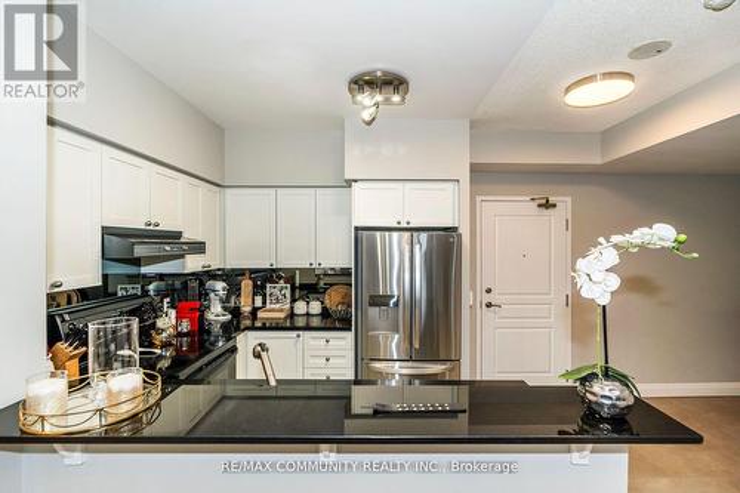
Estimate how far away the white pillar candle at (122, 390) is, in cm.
114.9
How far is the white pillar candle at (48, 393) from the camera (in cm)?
105.6
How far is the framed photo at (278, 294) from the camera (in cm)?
362.3
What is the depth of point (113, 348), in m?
1.385
